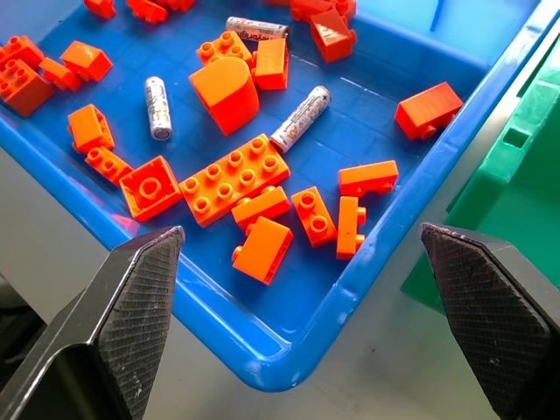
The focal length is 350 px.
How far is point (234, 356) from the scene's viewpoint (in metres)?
0.119

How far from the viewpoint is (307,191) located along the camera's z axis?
18.6 centimetres

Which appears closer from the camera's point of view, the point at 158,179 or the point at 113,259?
the point at 113,259

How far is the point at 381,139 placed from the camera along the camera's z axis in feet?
0.679

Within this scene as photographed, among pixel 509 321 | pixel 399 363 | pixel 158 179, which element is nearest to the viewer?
pixel 509 321

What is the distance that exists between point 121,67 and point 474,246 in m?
0.271

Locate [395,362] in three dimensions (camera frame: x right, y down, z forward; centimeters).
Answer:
(5.6, 7.3, 16.3)

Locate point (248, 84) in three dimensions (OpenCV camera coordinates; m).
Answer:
(-0.016, -0.074, 0.206)

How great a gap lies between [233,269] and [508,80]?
16.0 centimetres

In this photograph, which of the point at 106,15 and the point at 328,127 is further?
the point at 106,15

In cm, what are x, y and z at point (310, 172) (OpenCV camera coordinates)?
(2.0, -2.2, 20.6)

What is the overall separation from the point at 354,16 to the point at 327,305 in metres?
0.205

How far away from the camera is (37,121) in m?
0.252

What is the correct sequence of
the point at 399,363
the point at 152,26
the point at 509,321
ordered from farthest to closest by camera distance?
1. the point at 152,26
2. the point at 399,363
3. the point at 509,321

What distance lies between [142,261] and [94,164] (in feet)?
0.570

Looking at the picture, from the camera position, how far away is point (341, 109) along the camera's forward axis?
0.719 feet

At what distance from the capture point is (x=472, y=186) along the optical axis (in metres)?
0.128

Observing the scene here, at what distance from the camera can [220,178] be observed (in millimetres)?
199

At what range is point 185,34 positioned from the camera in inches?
10.46

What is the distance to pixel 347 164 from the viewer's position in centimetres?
20.4

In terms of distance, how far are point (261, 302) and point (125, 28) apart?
247mm

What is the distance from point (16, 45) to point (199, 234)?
21.3 centimetres
